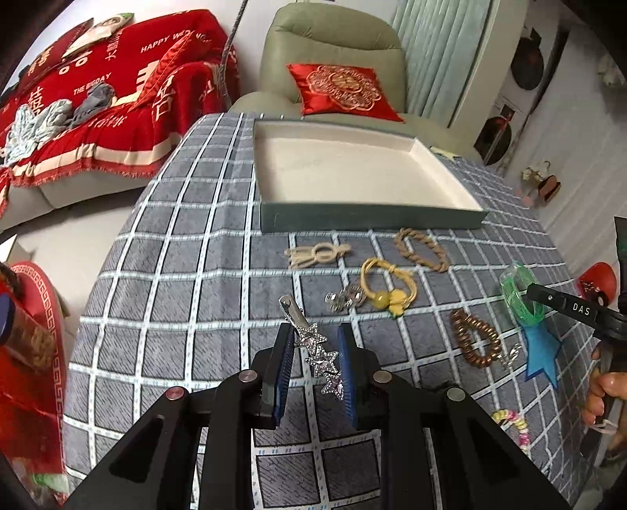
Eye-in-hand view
The distance from the camera to the small silver clip at (x=345, y=300) is 18 cm.
From the camera's viewpoint, the farther of the silver star hair clip at (x=315, y=349) and the shallow box at (x=368, y=217) is the shallow box.
Of the point at (x=444, y=306) and the point at (x=221, y=302), the one with the larger depth is the point at (x=444, y=306).
The 3D distance between the red cushion at (x=341, y=90) and the shallow box at (x=368, y=217) comes to 82 cm.
From the camera's viewpoint, the farther of the red cushion at (x=341, y=90) and the checked tablecloth at (x=188, y=282) is the red cushion.
The camera is separated from the point at (x=136, y=257) by 17 cm.
The image puts the point at (x=501, y=133) at a depth of 109 cm.
